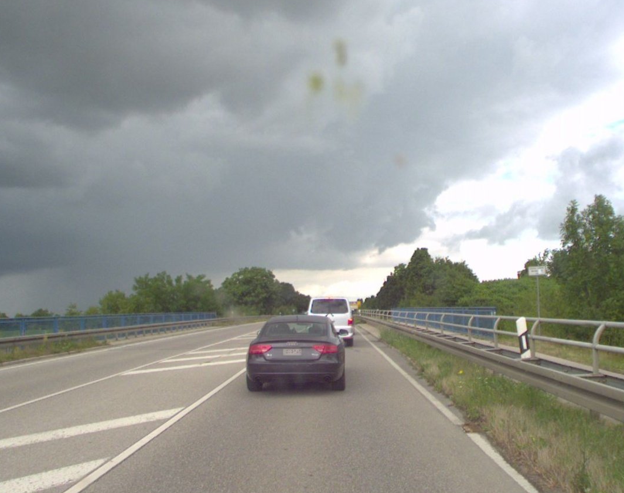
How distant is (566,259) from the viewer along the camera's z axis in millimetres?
18855

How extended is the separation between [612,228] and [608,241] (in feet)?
1.60

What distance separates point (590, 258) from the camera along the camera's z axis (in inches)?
692

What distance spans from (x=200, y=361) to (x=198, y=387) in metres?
5.59

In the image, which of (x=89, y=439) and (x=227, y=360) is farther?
(x=227, y=360)

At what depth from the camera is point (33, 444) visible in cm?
645

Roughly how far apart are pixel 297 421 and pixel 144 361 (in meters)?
10.5

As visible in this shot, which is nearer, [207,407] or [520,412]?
[520,412]

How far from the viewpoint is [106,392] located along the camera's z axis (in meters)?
10.5

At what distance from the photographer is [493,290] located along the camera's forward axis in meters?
53.0

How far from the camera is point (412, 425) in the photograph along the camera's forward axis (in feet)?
23.2

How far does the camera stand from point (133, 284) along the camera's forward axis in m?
50.4

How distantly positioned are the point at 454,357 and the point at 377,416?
17.9 ft

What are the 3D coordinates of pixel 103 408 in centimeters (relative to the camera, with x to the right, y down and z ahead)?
(-324, 249, 871)

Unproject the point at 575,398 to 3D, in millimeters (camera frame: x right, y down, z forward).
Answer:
(2793, 1592, 5824)

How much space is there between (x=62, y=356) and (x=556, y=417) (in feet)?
57.6

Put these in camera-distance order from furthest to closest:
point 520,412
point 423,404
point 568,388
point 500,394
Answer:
point 423,404
point 500,394
point 520,412
point 568,388

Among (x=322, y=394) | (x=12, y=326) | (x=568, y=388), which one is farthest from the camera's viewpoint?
(x=12, y=326)

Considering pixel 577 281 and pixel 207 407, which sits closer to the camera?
pixel 207 407

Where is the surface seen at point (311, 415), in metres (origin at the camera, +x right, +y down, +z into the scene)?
(-0.01, 2.39, 7.96)

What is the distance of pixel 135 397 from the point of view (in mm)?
9916

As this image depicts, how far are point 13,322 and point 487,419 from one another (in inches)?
715

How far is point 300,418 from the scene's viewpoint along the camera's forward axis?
7618mm
